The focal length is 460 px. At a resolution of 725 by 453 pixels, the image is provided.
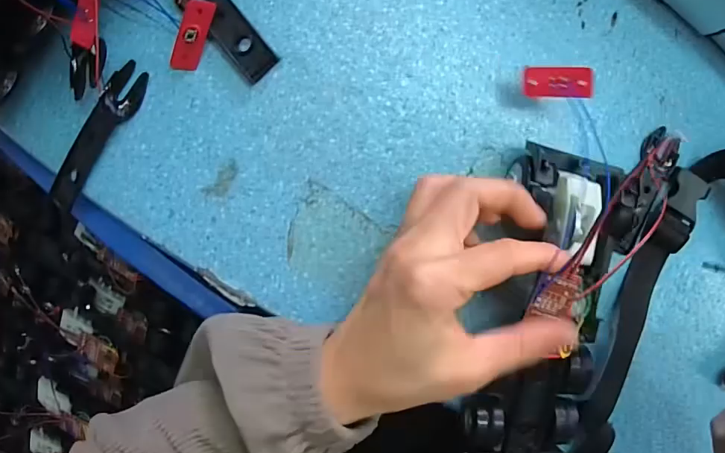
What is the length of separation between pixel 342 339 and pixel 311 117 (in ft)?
0.395

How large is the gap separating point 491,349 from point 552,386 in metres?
0.084

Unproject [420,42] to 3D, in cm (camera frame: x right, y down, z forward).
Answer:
(2.6, -10.6, 25.0)

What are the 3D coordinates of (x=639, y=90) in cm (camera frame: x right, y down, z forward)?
(17.5, -10.0, 25.9)

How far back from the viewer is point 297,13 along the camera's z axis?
244 mm

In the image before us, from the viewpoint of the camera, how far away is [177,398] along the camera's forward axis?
9.62 inches

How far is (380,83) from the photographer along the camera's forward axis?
0.251 meters

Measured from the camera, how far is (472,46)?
0.825 ft

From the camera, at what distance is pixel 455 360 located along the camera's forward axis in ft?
0.641

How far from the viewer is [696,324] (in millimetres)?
277

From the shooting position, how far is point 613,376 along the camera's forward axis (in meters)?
0.254

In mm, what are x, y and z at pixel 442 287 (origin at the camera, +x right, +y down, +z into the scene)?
(33, 25, 186)

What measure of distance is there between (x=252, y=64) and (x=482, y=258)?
16.4 centimetres

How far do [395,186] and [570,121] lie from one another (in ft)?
0.377

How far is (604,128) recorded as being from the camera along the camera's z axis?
261 mm

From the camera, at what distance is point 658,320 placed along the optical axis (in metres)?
0.275
